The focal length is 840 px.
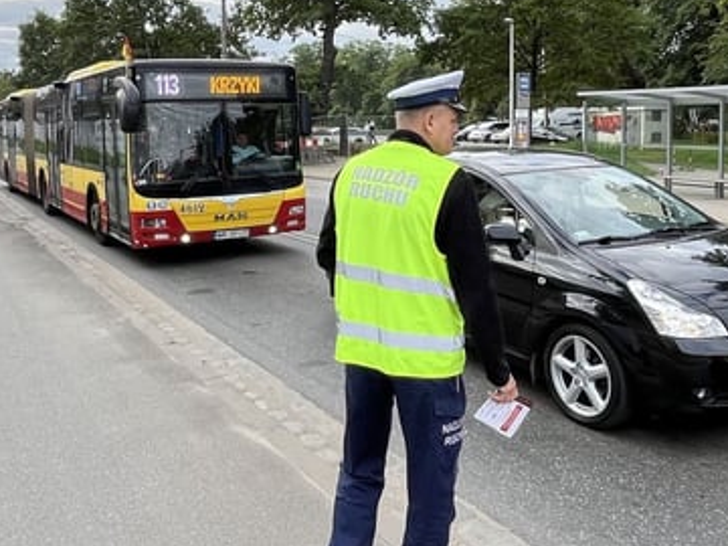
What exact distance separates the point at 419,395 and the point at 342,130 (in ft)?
112

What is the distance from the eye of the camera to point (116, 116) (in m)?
11.1

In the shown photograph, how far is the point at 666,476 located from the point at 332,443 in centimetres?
171

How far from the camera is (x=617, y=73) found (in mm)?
40085

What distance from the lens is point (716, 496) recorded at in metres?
3.82

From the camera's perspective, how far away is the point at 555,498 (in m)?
3.90

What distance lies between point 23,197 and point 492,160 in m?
17.2

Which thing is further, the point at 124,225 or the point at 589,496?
the point at 124,225

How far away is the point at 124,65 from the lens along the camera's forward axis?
10.9m

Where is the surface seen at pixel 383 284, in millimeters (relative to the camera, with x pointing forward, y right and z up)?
(2658, 68, -29)

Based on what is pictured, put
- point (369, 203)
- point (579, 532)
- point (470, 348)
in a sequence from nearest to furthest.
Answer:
point (369, 203), point (579, 532), point (470, 348)

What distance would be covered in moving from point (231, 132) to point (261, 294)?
9.26 ft

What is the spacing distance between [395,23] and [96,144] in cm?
2433

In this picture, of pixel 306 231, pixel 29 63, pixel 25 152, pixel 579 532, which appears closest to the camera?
pixel 579 532

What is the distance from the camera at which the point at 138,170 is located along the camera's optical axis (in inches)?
410

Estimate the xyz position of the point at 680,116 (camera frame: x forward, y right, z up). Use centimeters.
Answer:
(2356, 927, 458)

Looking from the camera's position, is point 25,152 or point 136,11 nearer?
point 25,152

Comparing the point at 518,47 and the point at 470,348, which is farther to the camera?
the point at 518,47

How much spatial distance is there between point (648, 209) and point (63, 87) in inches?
449

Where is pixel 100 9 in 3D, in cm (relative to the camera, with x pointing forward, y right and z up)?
(5017, -1540, 1568)

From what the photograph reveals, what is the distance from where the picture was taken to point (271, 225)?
11032 mm

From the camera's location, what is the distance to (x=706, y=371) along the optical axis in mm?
4158

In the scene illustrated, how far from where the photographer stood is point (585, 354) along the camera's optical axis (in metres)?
4.72
